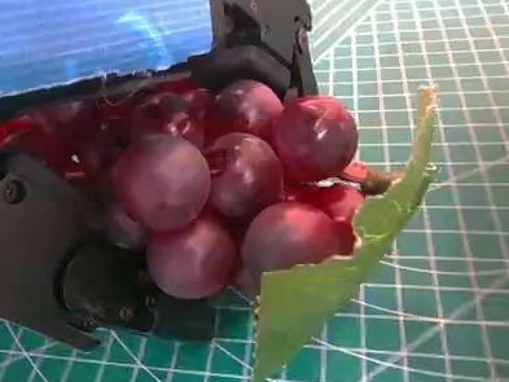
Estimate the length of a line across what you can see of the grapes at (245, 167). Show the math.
True size ~ 1.8 cm
Endpoints: (245, 134), (245, 220)
Size in the image = 220 - 134 = 86 px
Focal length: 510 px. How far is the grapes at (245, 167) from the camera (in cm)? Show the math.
Distance from the camera = focal length * true size / size in the image = 510 * 1.8 / 86 = 10.7 cm
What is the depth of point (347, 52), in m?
0.232
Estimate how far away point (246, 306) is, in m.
0.141
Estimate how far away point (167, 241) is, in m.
0.098
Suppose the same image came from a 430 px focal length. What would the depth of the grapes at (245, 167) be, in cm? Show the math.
Distance from the camera = focal length * true size / size in the image = 430 * 1.8 / 86 = 9.0 cm
